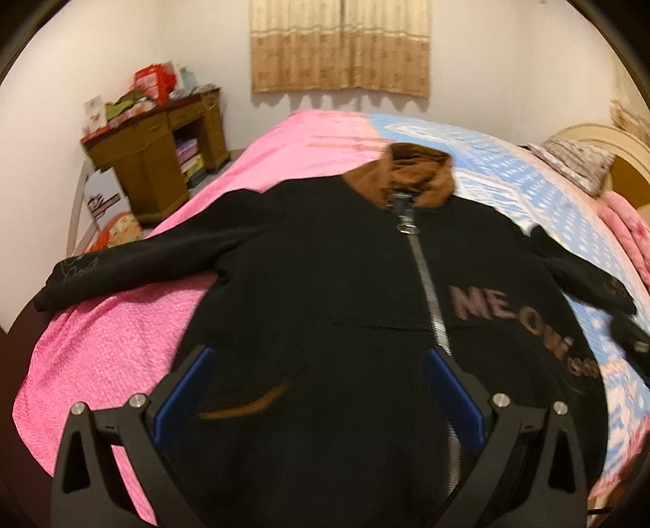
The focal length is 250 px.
**For the black zip hoodie @ (x=325, y=309) and the cluttered wooden desk @ (x=159, y=150), whose distance to the camera is larger?**
Probably the cluttered wooden desk.

**is the brown hood @ (x=419, y=171) closer than 18cm to the camera
Yes or no?**
No.

**Is the surface at (x=233, y=122) more distant from the camera than 76cm? Yes or no?**
Yes.

**What distance separates the surface at (x=186, y=136) from the camera?**
158.9cm or so.

**how far away is the surface at (x=380, y=101) from the camera in this shot**
Around 165.7cm.

**Please estimate how far the brown hood @ (x=419, y=171) lies from the black zip hoodie @ (x=325, y=309).**
Around 36.4cm, point to point.

